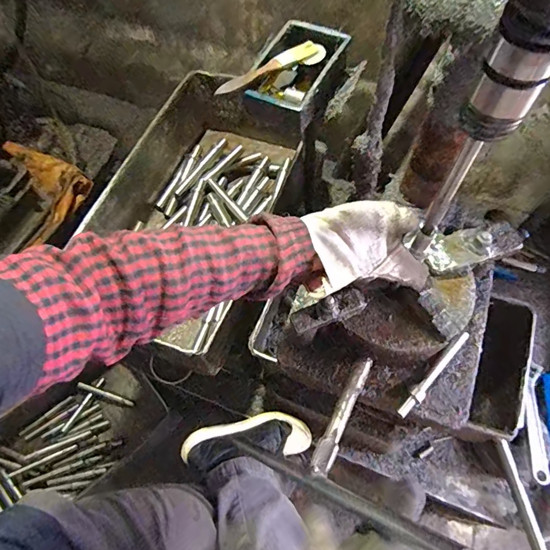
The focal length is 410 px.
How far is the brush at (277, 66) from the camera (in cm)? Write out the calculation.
Edges: (214, 93), (323, 47)
Real span across the line of sight ≈ 15.7 cm
Apparent span = √((323 − 214)² + (93 − 47)²) = 118 px
Depth = focal length × real span / apparent span = 410 × 15.7 / 118 = 54.6 cm
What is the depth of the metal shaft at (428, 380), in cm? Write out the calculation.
Edges: (464, 332), (401, 417)
Real span across the line of sight ≈ 14.3 cm
Apparent span = √((464 − 401)² + (417 − 332)²) = 106 px
Depth = focal length × real span / apparent span = 410 × 14.3 / 106 = 55.3 cm
